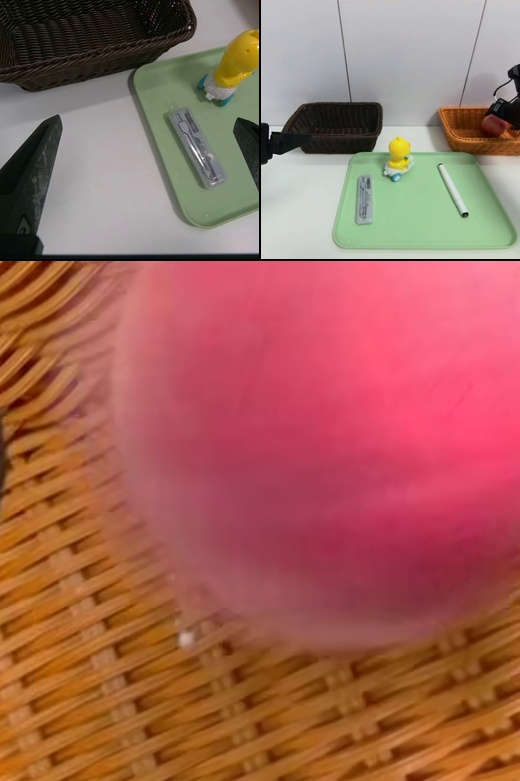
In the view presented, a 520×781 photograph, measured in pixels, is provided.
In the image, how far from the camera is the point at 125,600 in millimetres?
210

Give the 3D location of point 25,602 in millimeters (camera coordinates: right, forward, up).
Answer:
(-53, 217, -18)

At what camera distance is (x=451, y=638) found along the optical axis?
189 mm

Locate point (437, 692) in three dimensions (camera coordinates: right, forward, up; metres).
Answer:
(0.034, 0.191, -0.033)

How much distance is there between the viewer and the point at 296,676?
0.199m

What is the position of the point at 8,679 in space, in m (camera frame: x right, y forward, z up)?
(-0.057, 0.219, -0.036)

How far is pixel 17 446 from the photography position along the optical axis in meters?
0.216

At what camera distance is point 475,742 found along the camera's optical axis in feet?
0.624

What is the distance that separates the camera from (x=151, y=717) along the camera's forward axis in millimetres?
208

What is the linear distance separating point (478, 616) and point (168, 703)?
6.8 cm

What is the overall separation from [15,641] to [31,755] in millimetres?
26

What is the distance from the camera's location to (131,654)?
8.27 inches

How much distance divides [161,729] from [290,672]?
0.032 m

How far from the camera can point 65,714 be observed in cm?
21.5

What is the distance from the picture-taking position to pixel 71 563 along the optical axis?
0.213m
